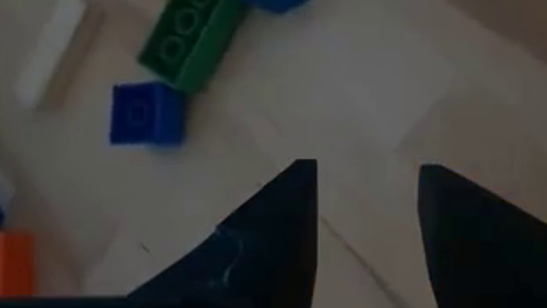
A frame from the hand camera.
Prompt: Compared with the right side of the image, does the left side show more or less of the wooden block at (66, 34)?
Response: more

Prompt: If the photo were rotated 90 degrees counterclockwise, would the wooden block at (66, 34) appear below or above the green brick at (205, 9)?
Response: below

Prompt: Would nudging the camera rightward bring the blue brick at (149, 104) closer to the middle of the view?
Response: no

Prompt: If objects were handed over in order from the top of the image to the bottom, which of the wooden block at (66, 34) or the blue brick at (149, 104) would be handed over last?
Response: the blue brick

